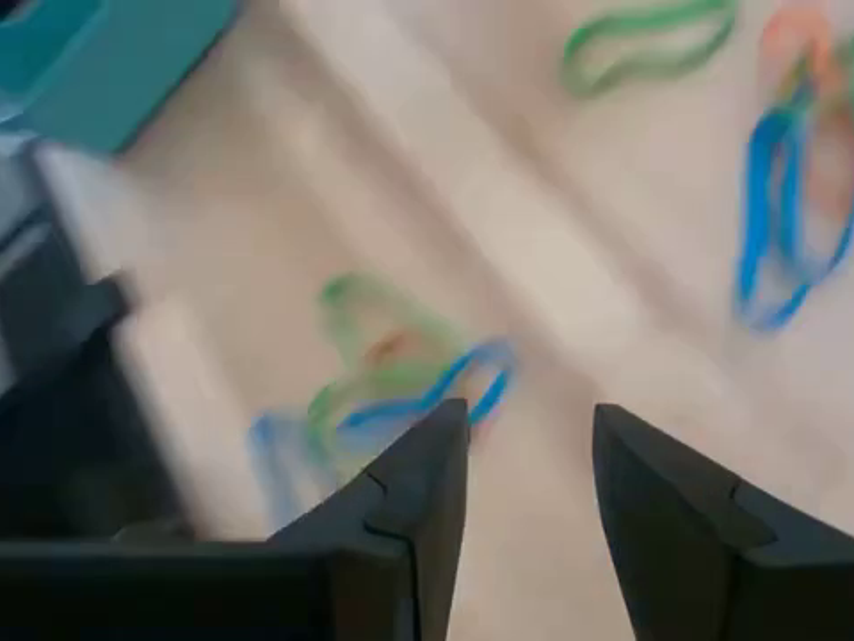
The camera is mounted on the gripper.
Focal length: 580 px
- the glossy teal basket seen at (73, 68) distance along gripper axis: 21.4 centimeters.
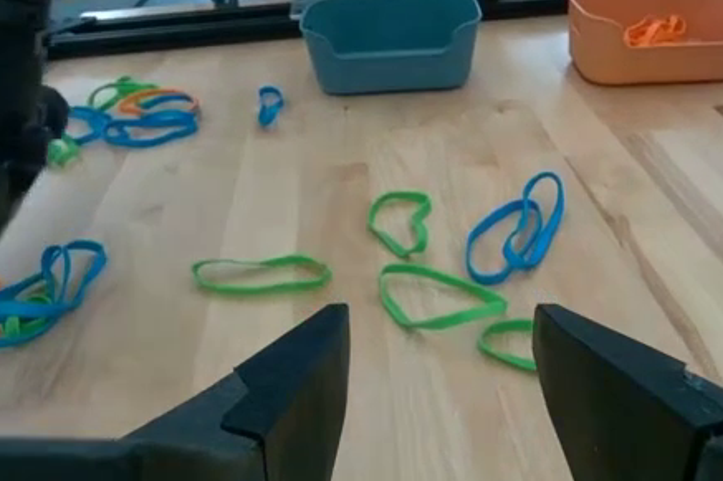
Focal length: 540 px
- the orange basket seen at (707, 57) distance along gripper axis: 37.2 centimeters.
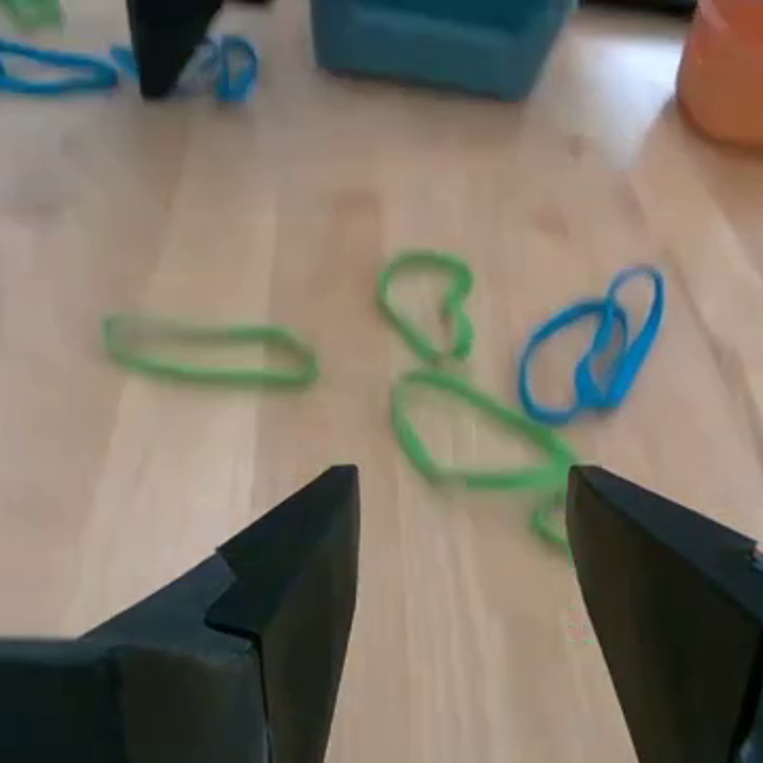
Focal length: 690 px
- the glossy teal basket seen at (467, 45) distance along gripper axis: 33.1 centimeters.
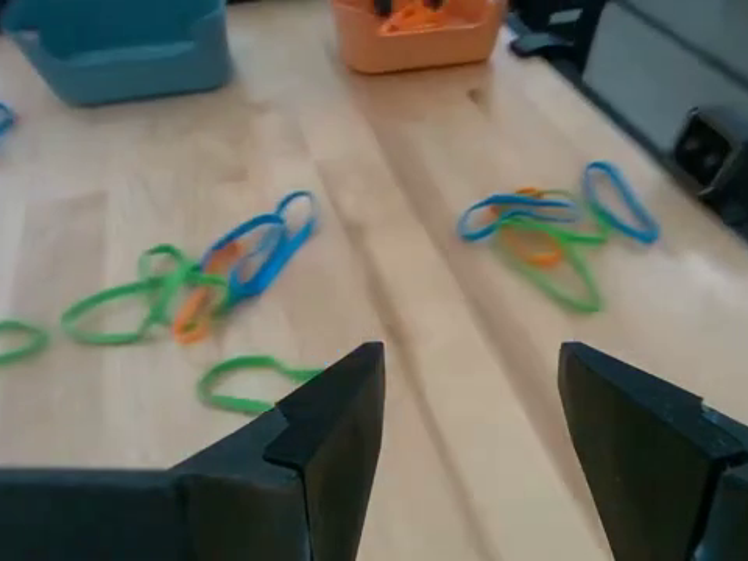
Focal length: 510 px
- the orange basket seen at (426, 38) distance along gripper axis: 36.9 centimeters.
